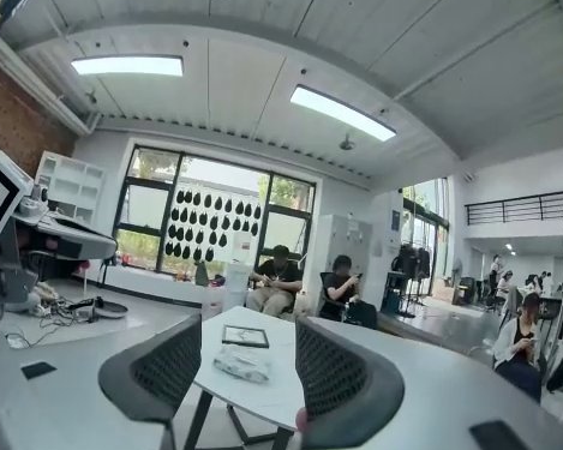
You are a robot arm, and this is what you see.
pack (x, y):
(241, 369)
